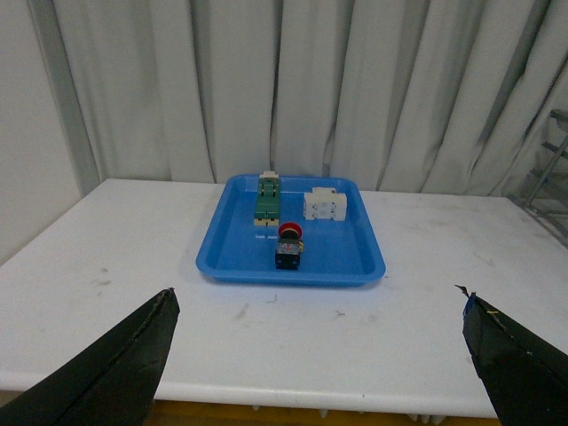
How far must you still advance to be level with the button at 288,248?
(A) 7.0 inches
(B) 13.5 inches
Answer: B
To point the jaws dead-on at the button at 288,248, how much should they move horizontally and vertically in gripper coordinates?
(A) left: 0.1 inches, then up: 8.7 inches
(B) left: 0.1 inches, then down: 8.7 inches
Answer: B
